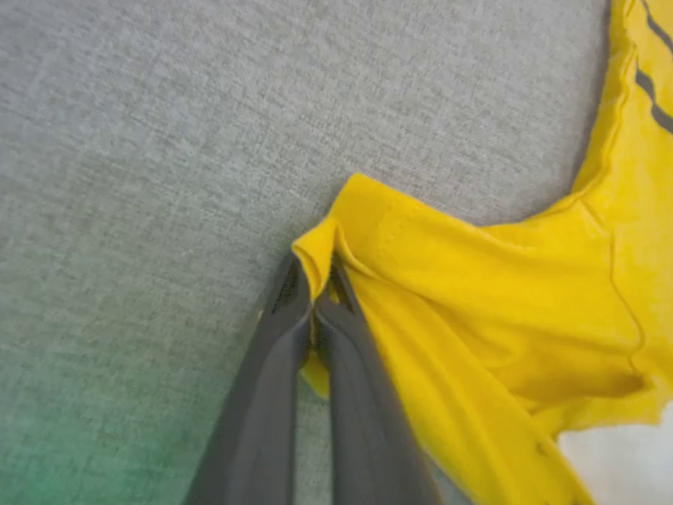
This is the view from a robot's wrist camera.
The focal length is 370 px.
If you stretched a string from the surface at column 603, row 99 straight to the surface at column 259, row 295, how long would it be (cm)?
Approx. 13.3 cm
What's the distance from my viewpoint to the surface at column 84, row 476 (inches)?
Approx. 3.0 in
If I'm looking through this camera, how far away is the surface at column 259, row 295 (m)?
Approx. 0.087 m
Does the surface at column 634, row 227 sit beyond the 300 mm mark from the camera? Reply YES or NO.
NO
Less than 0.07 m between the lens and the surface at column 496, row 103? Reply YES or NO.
NO
